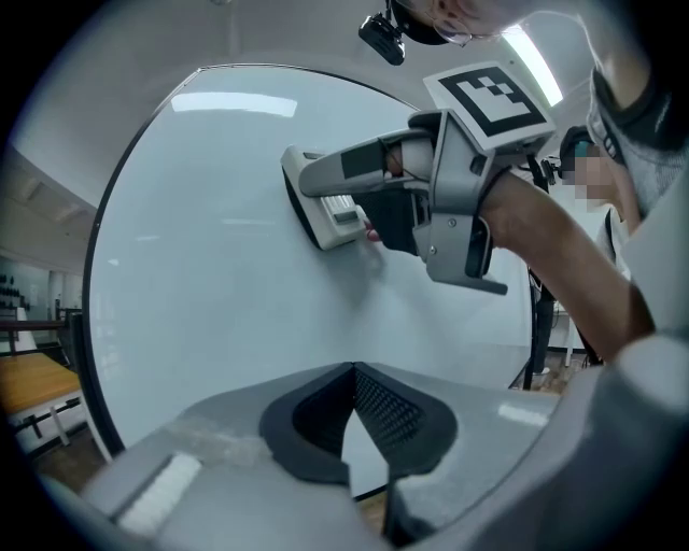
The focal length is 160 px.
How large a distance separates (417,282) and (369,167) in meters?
0.17

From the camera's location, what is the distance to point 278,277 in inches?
6.27

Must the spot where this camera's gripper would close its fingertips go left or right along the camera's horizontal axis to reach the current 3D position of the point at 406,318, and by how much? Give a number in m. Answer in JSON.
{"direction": "right", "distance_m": 0.074}

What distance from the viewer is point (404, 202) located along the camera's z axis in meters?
0.14

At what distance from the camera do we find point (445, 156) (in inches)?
3.43

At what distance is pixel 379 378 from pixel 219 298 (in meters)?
0.16

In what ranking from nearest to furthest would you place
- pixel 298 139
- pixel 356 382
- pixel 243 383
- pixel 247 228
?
pixel 356 382 → pixel 243 383 → pixel 247 228 → pixel 298 139

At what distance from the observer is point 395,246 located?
16.2 cm

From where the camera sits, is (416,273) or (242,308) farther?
(416,273)

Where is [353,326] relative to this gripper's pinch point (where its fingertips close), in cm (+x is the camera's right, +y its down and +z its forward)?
(0.1, 0.3, 6.8)

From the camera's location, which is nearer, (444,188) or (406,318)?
(444,188)

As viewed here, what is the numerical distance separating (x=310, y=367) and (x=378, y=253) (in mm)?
158

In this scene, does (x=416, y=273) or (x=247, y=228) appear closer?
(x=247, y=228)

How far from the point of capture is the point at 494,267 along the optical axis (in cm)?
34.5

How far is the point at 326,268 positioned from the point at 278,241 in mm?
61

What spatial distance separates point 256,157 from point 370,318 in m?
0.26

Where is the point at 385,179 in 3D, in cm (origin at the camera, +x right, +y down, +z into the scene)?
(3.1, -7.4, 11.0)

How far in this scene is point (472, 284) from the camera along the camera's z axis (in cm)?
10.5

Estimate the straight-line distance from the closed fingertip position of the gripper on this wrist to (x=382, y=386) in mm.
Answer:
54

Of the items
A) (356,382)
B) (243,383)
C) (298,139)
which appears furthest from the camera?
(298,139)

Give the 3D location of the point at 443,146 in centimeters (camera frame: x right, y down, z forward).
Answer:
(6.8, -9.1, 8.5)

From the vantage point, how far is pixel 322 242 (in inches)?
5.84

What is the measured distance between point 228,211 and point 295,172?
0.09m

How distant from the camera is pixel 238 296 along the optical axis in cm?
14.2

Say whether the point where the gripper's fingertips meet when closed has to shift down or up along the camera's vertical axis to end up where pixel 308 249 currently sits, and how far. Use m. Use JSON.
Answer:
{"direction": "up", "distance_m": 0.084}

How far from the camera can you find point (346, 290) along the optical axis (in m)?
0.18

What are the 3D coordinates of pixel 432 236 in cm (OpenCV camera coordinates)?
(6.3, -2.9, 10.7)
